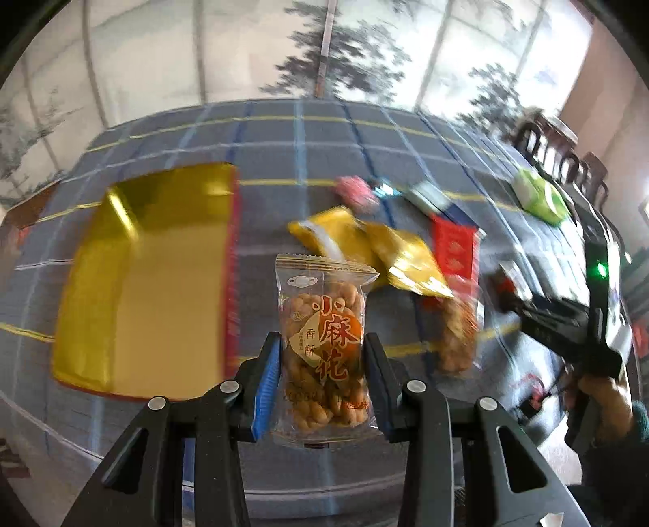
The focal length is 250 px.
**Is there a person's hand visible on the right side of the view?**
Yes, holding a black device.

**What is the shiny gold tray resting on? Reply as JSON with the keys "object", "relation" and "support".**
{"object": "shiny gold tray", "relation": "on", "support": "table with a checked cloth"}

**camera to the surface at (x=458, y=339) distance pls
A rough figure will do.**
approximately 194 mm

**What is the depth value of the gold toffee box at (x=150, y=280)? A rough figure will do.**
approximately 210 mm

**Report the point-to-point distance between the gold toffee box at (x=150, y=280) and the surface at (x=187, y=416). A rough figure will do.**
approximately 200 mm

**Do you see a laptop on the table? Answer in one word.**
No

